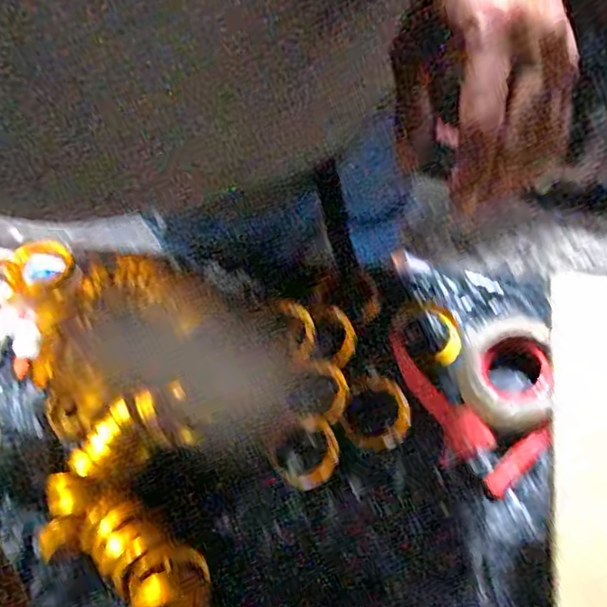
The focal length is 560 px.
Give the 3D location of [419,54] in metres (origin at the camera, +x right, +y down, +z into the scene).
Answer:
(0.062, -0.127, 0.323)

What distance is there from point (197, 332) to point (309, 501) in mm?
208

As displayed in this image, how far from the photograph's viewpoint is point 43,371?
61.5 centimetres

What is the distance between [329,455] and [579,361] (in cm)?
27.4

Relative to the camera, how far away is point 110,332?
57.8 cm

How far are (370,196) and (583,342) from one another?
28.9 centimetres

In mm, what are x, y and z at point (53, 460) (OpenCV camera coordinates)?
(-266, 172, 588)

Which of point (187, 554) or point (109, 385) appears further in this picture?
point (109, 385)

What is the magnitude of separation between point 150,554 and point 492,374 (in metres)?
0.384

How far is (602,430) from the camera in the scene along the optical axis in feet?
1.130

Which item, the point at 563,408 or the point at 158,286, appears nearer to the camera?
the point at 563,408

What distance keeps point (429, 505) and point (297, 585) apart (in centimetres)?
15.1

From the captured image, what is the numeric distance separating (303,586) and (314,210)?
379 millimetres

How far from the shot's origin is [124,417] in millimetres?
536

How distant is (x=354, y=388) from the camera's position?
1.919 feet

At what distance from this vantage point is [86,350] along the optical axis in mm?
577

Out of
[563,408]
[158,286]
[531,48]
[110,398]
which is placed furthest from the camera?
[158,286]

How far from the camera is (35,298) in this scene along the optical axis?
0.624 meters

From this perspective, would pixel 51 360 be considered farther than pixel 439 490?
Yes

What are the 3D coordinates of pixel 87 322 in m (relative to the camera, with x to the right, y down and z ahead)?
(-0.222, 0.026, 0.592)

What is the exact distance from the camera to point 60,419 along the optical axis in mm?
593

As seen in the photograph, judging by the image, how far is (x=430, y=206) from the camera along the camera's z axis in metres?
0.600

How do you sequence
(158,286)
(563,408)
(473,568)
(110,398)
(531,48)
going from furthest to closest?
1. (158,286)
2. (110,398)
3. (473,568)
4. (563,408)
5. (531,48)
